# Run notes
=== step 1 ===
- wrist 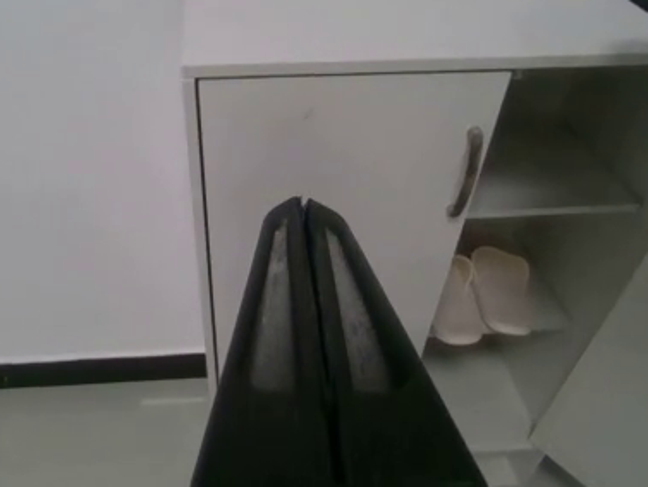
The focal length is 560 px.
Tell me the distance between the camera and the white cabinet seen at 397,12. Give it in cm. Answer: 50.5
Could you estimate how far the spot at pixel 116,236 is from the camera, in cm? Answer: 85.0
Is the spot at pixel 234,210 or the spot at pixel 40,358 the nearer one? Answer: spot at pixel 234,210
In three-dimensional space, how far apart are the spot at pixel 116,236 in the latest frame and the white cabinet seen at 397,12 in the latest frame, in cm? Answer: 55.4
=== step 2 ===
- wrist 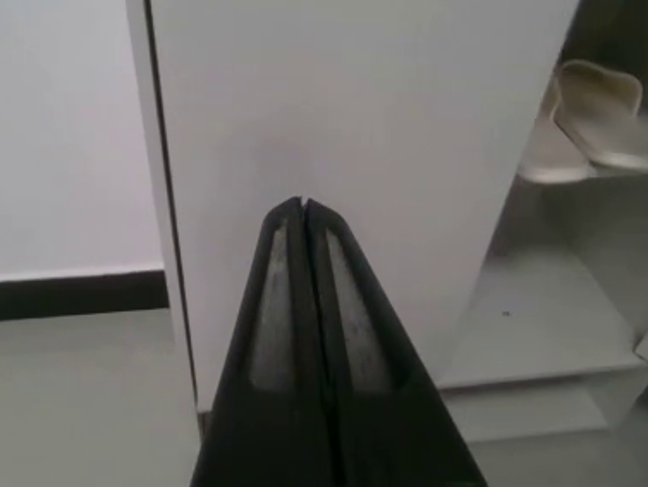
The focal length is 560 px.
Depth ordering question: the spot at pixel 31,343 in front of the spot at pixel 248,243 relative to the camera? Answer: No.
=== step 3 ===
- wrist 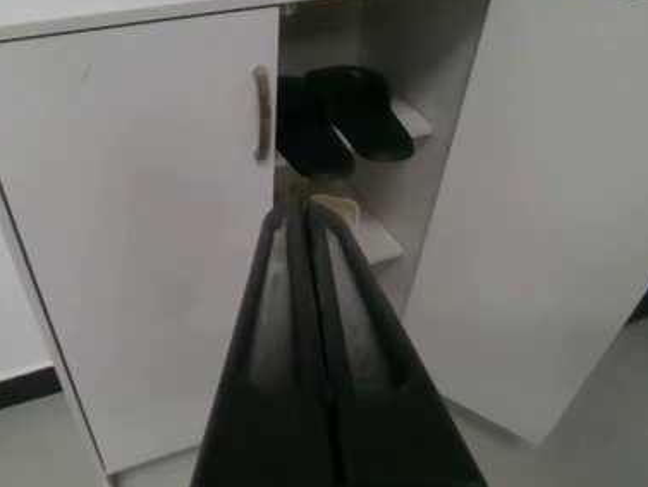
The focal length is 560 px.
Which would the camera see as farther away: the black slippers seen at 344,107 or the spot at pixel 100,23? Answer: black slippers seen at 344,107
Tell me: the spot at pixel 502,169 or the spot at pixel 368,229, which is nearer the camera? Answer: spot at pixel 502,169
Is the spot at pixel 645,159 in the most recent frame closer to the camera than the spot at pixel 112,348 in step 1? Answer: Yes.
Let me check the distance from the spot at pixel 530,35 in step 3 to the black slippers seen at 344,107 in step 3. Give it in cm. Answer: 23.2
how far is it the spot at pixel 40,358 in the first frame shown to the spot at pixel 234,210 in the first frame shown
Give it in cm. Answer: 72.2
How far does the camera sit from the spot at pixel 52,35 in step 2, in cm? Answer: 53.5
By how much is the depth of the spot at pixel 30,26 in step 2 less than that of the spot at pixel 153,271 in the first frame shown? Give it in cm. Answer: 38.6
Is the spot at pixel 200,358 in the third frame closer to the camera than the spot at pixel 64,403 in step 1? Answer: Yes.
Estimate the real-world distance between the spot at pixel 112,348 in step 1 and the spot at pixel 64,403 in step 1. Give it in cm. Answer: 14.8
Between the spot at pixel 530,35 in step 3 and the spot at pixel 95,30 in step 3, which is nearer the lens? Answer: spot at pixel 95,30 in step 3
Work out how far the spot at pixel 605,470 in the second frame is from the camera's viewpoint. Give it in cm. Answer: 71.3
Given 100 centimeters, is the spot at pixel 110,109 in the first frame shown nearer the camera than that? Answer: Yes.
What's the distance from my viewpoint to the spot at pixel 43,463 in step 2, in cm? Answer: 62.5
